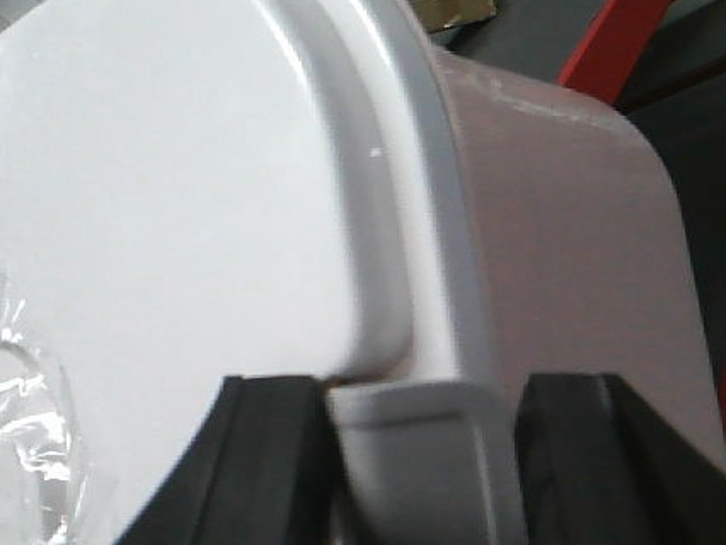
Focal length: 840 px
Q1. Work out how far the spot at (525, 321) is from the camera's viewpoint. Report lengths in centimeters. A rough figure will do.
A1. approx. 13 cm

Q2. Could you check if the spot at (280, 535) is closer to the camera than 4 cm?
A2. no

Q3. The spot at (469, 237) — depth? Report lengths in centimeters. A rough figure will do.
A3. approx. 12 cm

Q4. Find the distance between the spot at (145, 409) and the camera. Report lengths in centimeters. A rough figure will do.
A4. approx. 14 cm

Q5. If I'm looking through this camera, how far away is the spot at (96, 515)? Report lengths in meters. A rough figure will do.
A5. approx. 0.15 m

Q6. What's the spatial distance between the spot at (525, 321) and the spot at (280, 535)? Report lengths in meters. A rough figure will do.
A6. approx. 0.06 m

